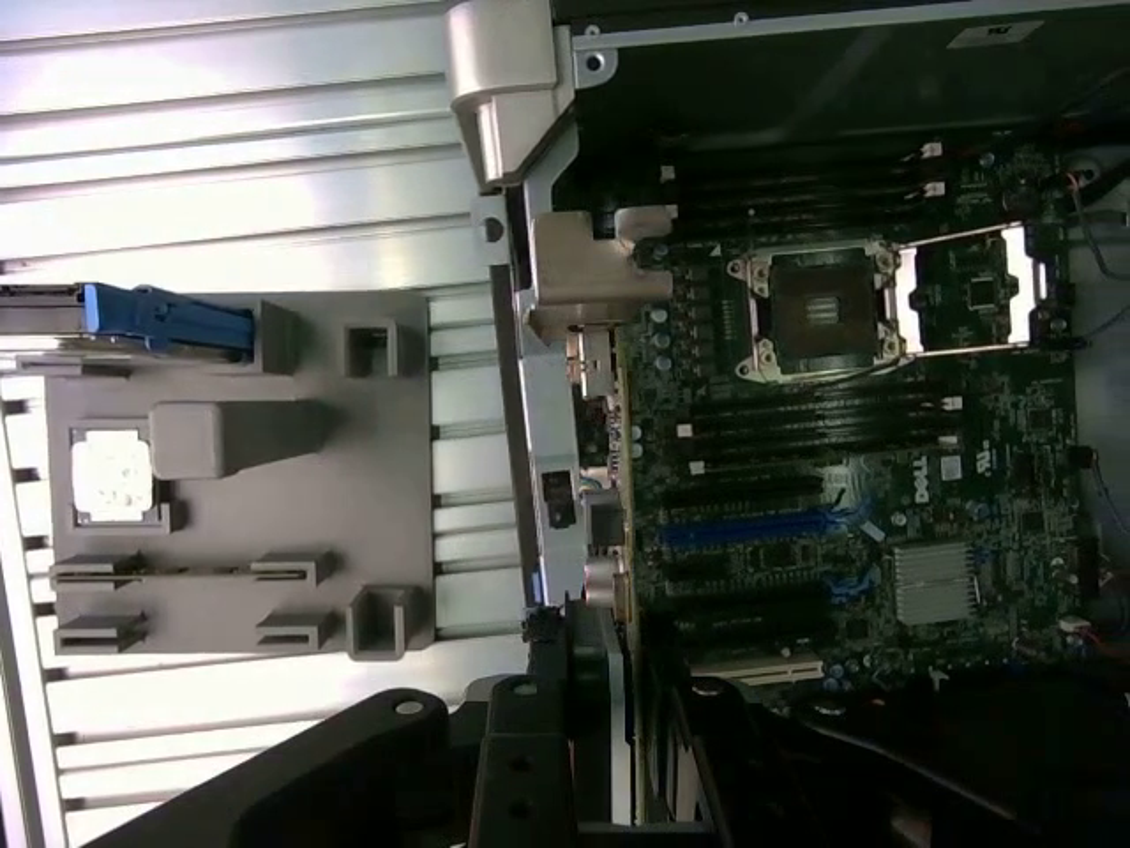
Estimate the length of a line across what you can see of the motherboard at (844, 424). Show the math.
Real size ≈ 28.8 cm
Opposite edges: (834, 176), (855, 687)
Size in pixels = √((855 − 834)² + (687 − 176)²) = 511 px
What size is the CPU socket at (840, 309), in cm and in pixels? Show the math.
Real size ≈ 8.0 cm
Opposite edges: (751, 316), (895, 305)
Size in pixels = √((895 − 751)² + (316 − 305)²) = 144 px
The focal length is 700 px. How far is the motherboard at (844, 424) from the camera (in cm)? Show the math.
Distance from the camera = focal length × real size ÷ size in pixels = 700 × 28.8 ÷ 511 = 39.5 cm
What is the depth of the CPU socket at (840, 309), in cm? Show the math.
Distance from the camera = focal length × real size ÷ size in pixels = 700 × 8.0 ÷ 144 = 38.9 cm
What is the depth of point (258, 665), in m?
0.409
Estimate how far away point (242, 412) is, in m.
0.278
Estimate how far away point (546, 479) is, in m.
0.237
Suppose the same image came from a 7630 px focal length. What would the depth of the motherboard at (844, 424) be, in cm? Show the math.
Distance from the camera = focal length × real size ÷ size in pixels = 7630 × 28.8 ÷ 511 = 430.0 cm
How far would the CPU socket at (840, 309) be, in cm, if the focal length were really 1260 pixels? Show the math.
Distance from the camera = focal length × real size ÷ size in pixels = 1260 × 8.0 ÷ 144 = 70.0 cm
